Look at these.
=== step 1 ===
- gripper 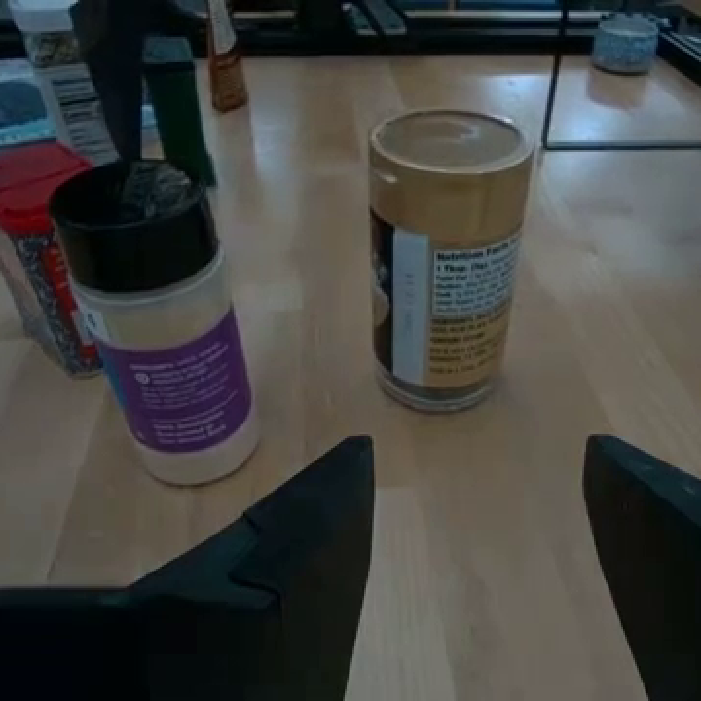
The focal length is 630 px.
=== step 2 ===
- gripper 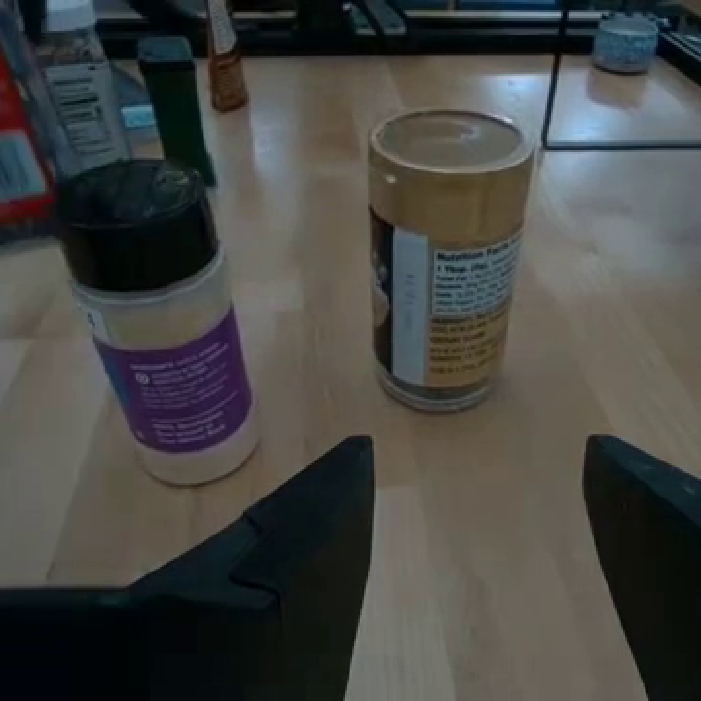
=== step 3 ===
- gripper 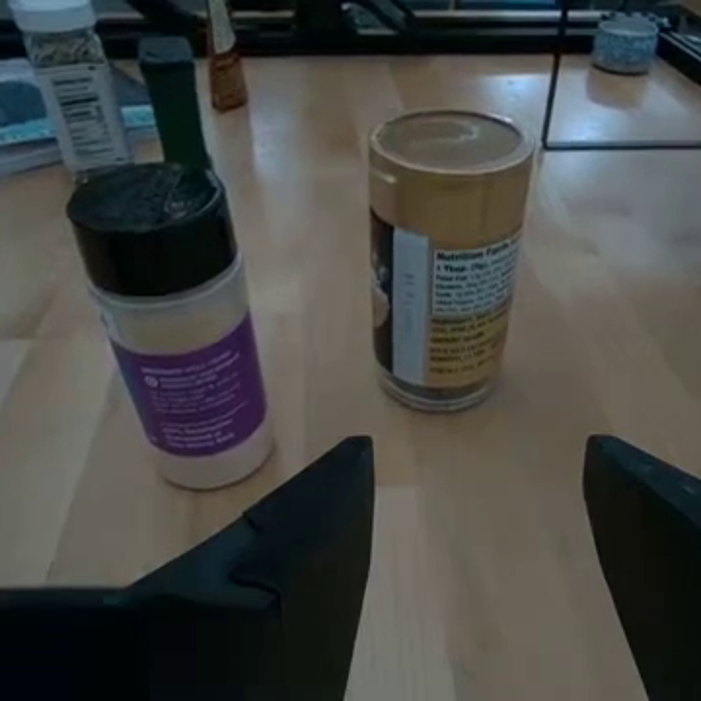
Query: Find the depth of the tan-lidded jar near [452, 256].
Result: From where the picture was taken, the tan-lidded jar near [452, 256] is about 22.4 cm away.
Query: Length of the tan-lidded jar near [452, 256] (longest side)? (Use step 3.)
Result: The length of the tan-lidded jar near [452, 256] is about 12.1 cm.
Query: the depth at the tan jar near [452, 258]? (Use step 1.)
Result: The tan jar near [452, 258] lies at roughly 22.4 cm from the camera.
